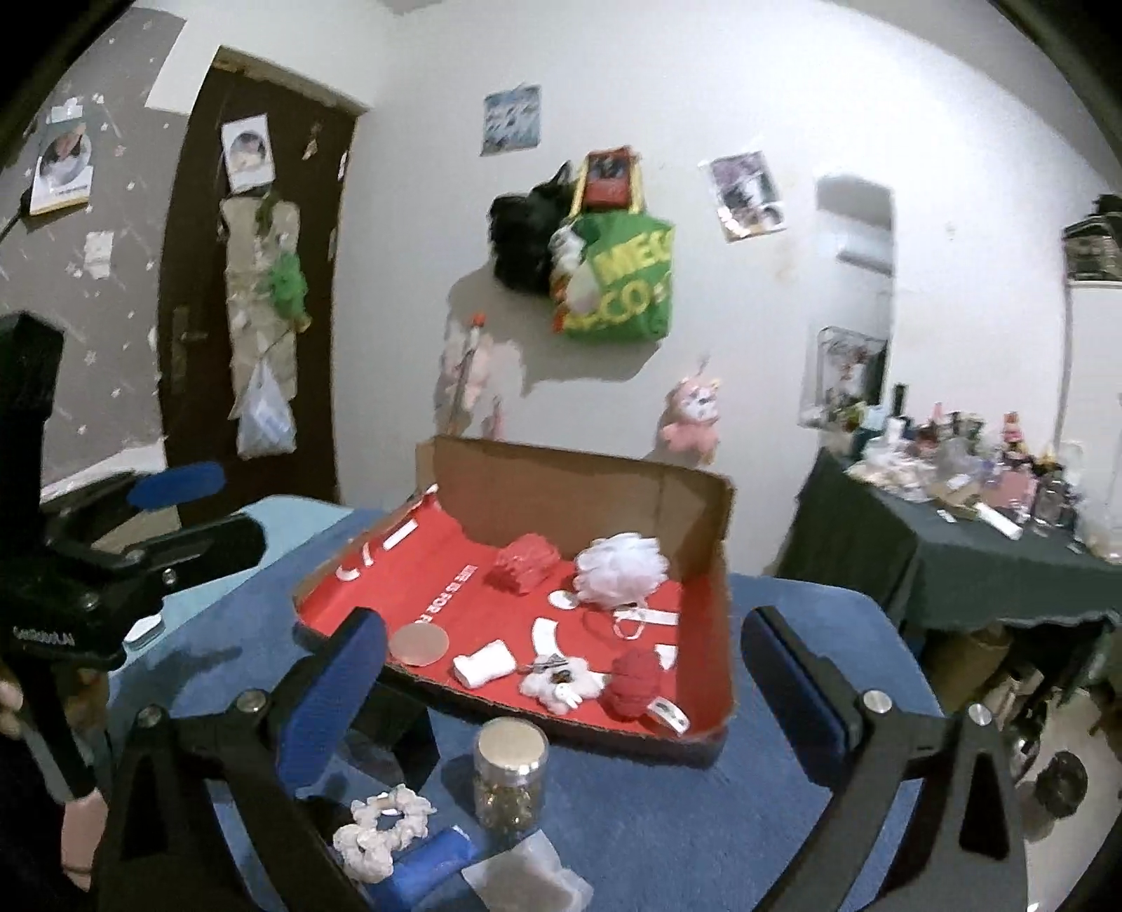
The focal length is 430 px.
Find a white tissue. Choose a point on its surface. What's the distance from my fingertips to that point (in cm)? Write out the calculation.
Where the fingertips would meet: at (565, 605), depth ≈ 12.9 cm
White tissue: at (621, 568), depth ≈ 40.6 cm
Ahead = object depth − fingertip depth = 40.6 − 12.9 = 27.7 cm
Right of the fingertips ≈ 5.6 cm
Down from the fingertips ≈ 4.2 cm
Straight-line distance = √(ahead² + right² + down²) = √(27.7² + 5.6² + 4.2²) = 28.6 cm
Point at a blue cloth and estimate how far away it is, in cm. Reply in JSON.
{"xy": [660, 837], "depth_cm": 19.7}
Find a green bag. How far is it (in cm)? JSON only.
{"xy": [629, 245], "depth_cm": 100.4}
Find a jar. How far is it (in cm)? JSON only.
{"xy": [512, 748], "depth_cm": 19.2}
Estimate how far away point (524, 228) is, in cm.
100.1
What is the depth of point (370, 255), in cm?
134.7
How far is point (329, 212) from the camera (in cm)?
125.3
